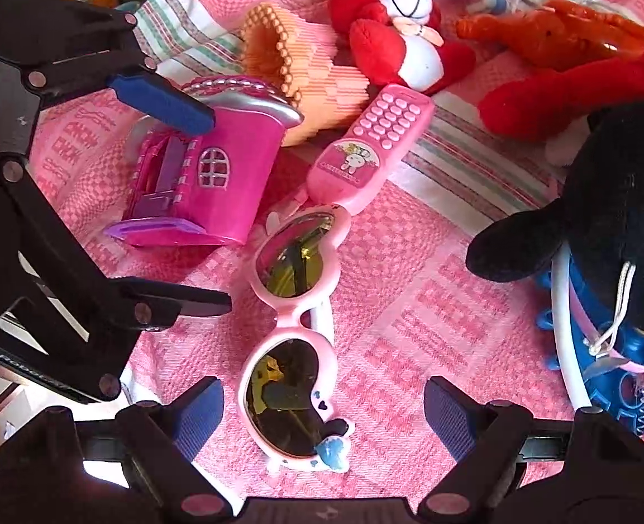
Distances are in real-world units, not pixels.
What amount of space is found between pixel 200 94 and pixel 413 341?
6.63 inches

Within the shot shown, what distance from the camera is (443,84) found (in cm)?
24.2

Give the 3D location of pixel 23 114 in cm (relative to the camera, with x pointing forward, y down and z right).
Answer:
(10.2, -4.8, -9.5)

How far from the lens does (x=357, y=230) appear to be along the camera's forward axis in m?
0.211

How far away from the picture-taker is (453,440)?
10.7 centimetres

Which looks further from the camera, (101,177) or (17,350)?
(101,177)

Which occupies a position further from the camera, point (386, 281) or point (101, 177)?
point (101, 177)

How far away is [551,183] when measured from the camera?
211 millimetres

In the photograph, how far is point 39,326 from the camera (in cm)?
9.3

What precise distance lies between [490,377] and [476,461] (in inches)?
4.65

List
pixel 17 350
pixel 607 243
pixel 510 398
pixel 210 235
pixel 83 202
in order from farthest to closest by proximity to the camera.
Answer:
pixel 83 202
pixel 210 235
pixel 510 398
pixel 607 243
pixel 17 350

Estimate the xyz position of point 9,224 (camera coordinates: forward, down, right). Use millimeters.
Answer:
(93, -12, -88)

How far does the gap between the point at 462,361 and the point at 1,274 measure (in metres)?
0.181

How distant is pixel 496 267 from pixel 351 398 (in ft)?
0.283

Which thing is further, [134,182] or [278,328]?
[134,182]

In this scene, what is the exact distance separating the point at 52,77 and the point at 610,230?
0.680 feet

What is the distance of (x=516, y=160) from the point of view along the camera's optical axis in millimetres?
219

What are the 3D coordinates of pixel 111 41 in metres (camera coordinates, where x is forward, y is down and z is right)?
(0.145, -0.096, -0.090)

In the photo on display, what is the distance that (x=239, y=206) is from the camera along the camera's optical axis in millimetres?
200

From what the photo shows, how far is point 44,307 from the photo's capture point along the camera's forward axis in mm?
95

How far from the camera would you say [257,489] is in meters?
0.165

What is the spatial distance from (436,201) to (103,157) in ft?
0.769

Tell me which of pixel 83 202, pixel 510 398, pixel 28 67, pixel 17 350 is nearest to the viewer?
pixel 17 350
